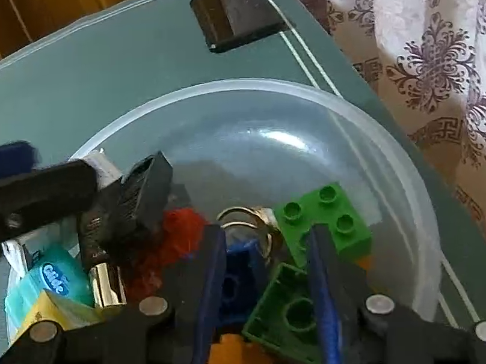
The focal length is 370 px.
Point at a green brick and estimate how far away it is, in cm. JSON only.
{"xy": [329, 206], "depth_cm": 14.9}
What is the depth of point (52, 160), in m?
0.288
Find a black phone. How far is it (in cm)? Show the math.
Location: (236, 14)
Edges: (201, 28), (269, 1)
Size in pixels = √((269 − 201)² + (28 − 1)²) = 73 px
True size ≈ 8.1 cm
Distance from the camera = focal length × true size / size in pixels = 370 × 8.1 / 73 = 41.1 cm
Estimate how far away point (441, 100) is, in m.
0.459
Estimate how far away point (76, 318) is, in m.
0.121
